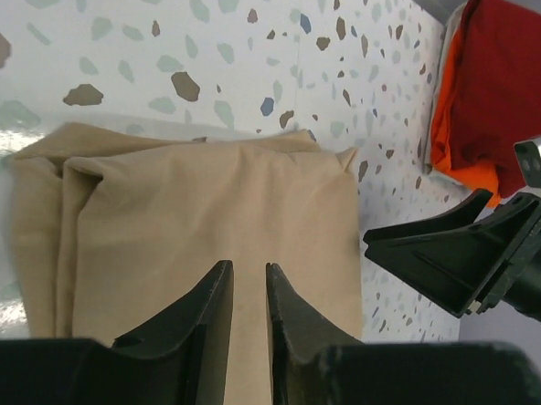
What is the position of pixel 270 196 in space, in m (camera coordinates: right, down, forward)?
(0.000, -0.004, 0.260)

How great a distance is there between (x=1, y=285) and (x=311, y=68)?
0.263 meters

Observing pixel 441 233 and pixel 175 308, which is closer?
pixel 175 308

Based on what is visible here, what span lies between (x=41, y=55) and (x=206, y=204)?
0.115 m

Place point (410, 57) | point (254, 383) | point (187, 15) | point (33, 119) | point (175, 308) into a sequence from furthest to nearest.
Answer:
point (410, 57), point (254, 383), point (187, 15), point (33, 119), point (175, 308)

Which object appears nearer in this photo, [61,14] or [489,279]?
[61,14]

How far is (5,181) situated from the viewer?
0.165 meters

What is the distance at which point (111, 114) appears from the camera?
19.5 centimetres

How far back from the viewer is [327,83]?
0.321m

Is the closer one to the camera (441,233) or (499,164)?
(441,233)

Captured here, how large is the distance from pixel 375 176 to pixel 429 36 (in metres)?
0.207

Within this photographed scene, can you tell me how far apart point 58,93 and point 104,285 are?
0.102m

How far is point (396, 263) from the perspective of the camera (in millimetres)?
276

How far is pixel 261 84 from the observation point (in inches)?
10.54

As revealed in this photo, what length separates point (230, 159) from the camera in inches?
9.16

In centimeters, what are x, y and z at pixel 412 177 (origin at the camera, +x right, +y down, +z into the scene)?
(18.4, -3.2, 46.1)

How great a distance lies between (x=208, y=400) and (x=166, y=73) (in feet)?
0.622

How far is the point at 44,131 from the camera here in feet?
0.569

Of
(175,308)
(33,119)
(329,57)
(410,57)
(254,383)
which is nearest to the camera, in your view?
(175,308)

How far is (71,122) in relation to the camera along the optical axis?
0.180 m

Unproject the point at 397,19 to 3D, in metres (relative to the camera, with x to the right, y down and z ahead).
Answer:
(0.138, -0.200, 0.391)

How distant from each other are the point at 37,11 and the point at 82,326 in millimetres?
157

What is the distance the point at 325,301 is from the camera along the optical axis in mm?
302
